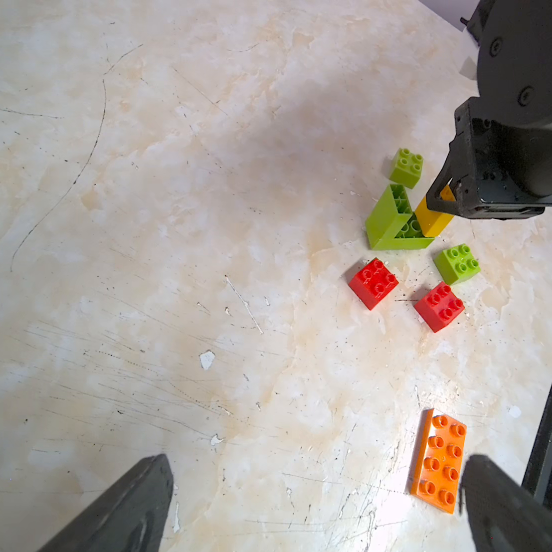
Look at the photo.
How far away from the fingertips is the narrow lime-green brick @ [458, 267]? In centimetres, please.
Around 28.6 cm.

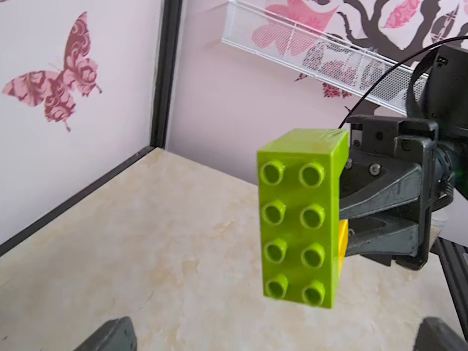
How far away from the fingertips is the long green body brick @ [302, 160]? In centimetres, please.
Around 5.8 cm.

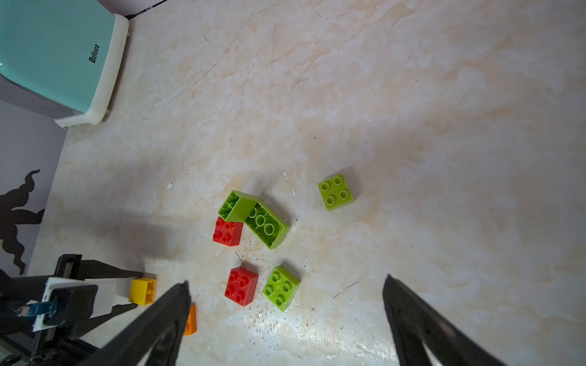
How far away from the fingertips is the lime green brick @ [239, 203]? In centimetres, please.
Around 15.2 cm.

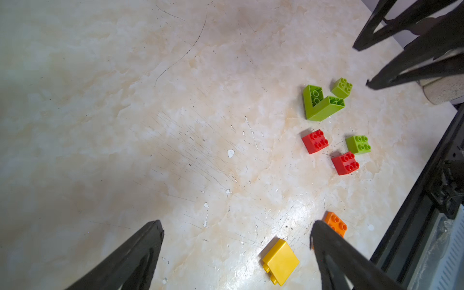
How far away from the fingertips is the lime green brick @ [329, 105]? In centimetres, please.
Around 26.1 cm.

